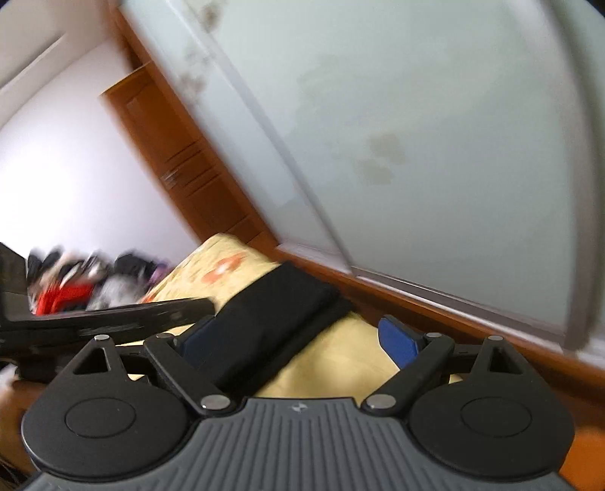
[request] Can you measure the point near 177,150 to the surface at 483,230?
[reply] 251.3 centimeters
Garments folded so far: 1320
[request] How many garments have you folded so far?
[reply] I have folded 1320 garments so far.
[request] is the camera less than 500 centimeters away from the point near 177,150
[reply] yes
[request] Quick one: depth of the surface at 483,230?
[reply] 37.8 centimeters
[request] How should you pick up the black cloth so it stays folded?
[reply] Grip all its layers together, gently.
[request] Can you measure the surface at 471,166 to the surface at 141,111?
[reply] 269.5 centimeters
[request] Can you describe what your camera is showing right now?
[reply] A tilted view of a room shows a folded black cloth on yellow flowery fabric, beside frosted panels, with a brown door and a heap of mixed items behind.
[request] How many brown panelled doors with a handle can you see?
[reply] One.
